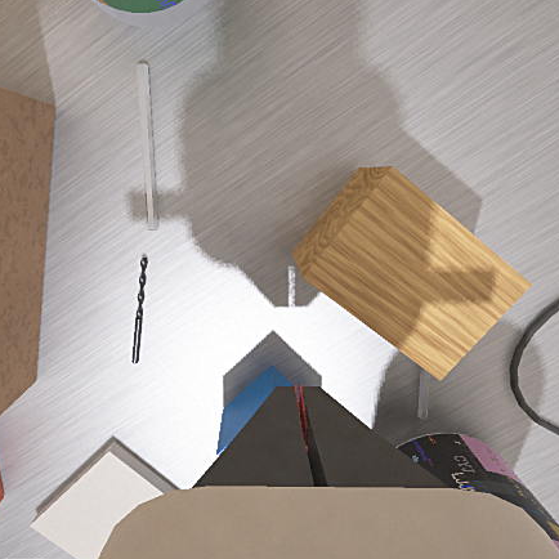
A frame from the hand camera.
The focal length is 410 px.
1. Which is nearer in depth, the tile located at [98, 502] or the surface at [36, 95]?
The surface at [36, 95]
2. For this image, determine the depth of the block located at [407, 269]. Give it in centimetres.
Roughly 13.5 cm
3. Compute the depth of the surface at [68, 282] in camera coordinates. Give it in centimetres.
Roughly 17.4 cm
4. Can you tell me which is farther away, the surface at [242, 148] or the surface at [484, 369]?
The surface at [484, 369]
